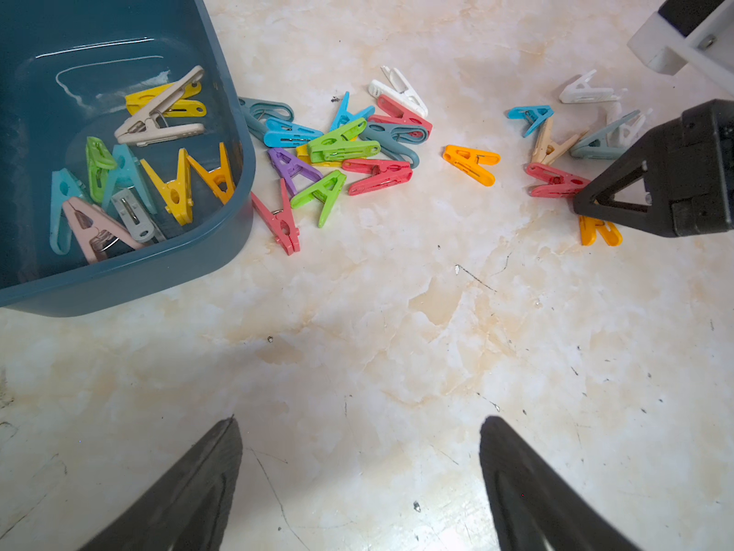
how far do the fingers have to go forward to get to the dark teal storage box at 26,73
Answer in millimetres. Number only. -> 213
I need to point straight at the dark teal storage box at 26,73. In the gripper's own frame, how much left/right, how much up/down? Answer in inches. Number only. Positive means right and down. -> (-10.0, -4.2)
